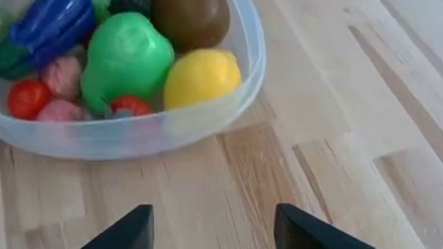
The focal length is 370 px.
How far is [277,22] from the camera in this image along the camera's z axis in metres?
0.30

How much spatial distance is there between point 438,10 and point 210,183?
0.25 meters

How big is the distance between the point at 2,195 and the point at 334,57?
24.2 cm

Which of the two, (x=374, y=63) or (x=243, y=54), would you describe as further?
(x=374, y=63)

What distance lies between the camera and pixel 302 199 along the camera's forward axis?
222 mm

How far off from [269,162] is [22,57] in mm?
154

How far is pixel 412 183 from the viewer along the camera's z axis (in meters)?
0.24

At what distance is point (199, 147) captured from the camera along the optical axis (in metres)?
0.23

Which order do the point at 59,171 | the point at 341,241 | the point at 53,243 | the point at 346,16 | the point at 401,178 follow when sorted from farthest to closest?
the point at 346,16 → the point at 401,178 → the point at 59,171 → the point at 53,243 → the point at 341,241

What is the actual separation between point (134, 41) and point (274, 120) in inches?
4.07

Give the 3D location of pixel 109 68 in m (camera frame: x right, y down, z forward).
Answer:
(-0.062, -0.031, 0.205)

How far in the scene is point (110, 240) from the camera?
7.7 centimetres

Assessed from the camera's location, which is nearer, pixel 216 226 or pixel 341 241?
pixel 341 241

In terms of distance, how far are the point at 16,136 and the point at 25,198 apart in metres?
0.04

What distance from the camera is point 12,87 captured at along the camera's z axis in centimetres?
21.9

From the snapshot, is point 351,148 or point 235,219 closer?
point 235,219

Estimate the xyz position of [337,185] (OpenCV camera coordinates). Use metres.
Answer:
(0.069, 0.037, 0.230)

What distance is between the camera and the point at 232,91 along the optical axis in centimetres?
21.0

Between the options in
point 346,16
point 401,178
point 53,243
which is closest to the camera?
point 53,243

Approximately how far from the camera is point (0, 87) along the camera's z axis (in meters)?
0.22

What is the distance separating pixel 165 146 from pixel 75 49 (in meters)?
0.08

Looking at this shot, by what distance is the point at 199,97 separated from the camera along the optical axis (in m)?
0.21

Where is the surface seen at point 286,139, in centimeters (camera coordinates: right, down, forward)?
(4.1, 1.0, 24.4)
